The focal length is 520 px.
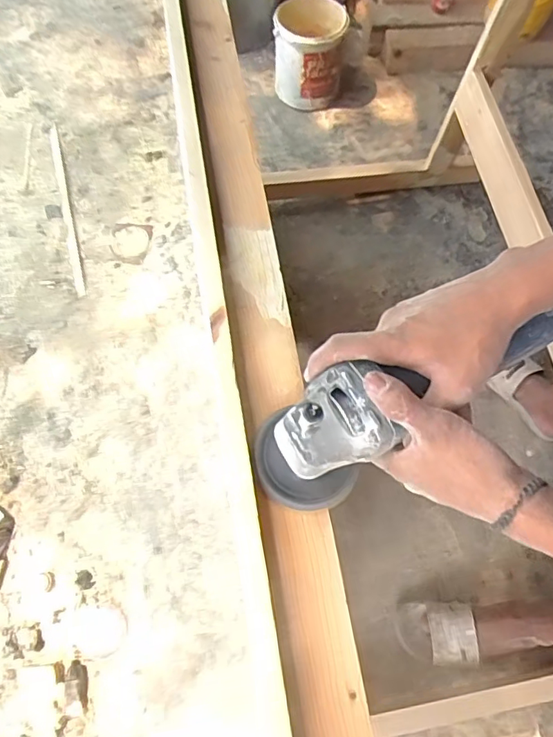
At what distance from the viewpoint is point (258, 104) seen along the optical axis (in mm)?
1441

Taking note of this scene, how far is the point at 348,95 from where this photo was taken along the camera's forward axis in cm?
144.5

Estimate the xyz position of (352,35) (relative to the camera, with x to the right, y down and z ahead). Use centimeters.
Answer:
(22.1, -96.9, 152.3)

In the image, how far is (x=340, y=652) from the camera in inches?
16.36

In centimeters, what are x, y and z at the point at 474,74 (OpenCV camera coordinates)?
(39.3, -58.4, 103.7)

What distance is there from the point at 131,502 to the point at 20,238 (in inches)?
29.68

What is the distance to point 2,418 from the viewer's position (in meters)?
1.158

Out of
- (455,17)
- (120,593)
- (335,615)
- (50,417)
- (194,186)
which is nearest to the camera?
(335,615)

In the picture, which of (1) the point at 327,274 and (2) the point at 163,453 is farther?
(1) the point at 327,274

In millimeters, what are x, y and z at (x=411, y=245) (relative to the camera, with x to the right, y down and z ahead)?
(330, -302, 1272)

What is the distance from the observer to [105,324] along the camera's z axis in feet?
3.897

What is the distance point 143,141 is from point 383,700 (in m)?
1.435

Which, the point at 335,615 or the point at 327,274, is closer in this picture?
the point at 335,615

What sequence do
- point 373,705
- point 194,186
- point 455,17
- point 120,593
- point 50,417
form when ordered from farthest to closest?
point 455,17, point 50,417, point 120,593, point 373,705, point 194,186

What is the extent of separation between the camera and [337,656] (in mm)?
415

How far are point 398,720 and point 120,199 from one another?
1297 mm

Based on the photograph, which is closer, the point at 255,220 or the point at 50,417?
the point at 255,220

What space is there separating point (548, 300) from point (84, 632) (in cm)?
100.8

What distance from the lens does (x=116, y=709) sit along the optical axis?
931mm

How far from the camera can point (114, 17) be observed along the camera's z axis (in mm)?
1569

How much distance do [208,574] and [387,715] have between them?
0.385 metres

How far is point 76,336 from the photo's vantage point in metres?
1.185

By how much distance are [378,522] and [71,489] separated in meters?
0.638
